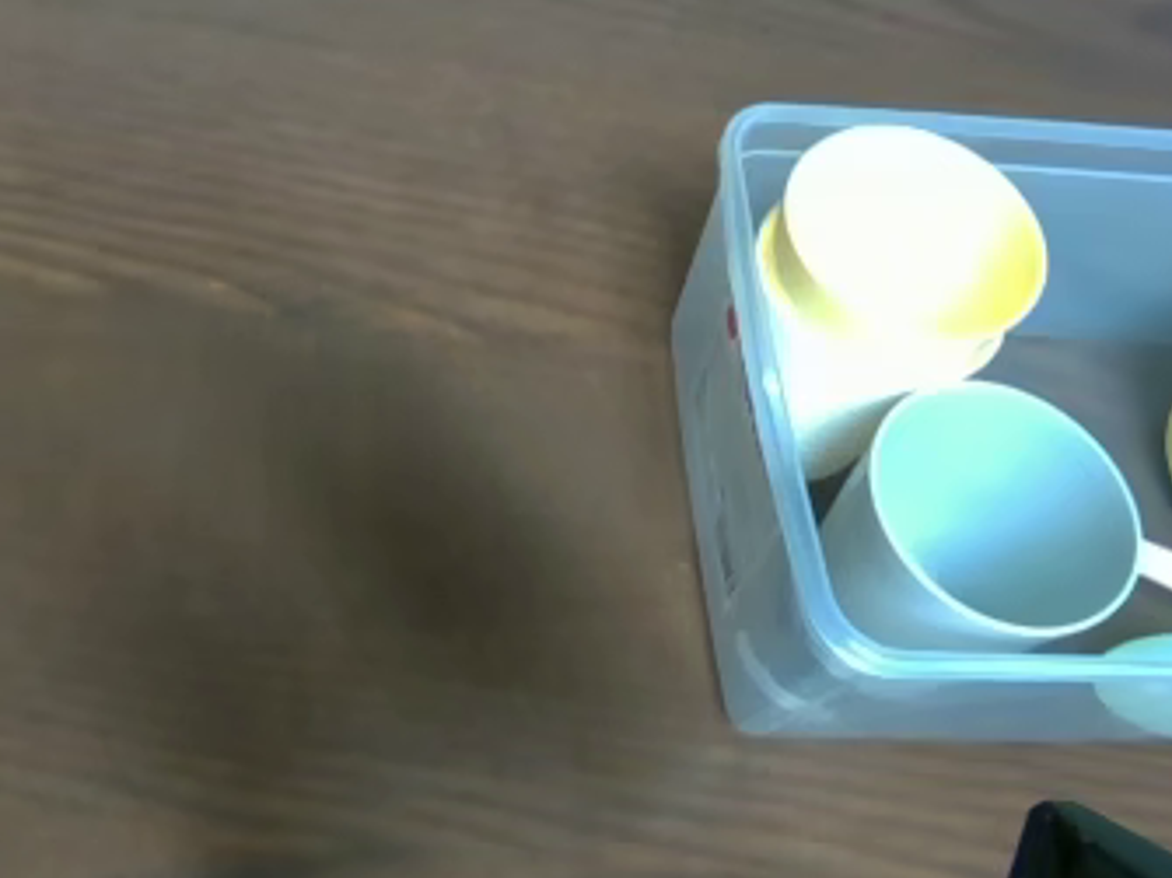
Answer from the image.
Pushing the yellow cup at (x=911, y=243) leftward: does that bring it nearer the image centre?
Yes
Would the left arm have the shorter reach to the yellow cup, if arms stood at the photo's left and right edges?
No
